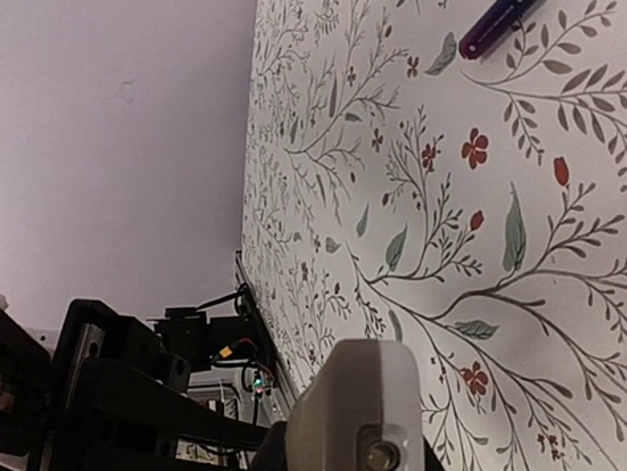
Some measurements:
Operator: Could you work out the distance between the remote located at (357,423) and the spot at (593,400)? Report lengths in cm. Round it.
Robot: I get 10 cm.
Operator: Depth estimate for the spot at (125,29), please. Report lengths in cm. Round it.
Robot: About 63 cm.
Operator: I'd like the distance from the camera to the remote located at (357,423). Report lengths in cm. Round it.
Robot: About 6 cm from the camera.
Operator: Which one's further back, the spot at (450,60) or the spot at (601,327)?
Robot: Farther: the spot at (450,60)
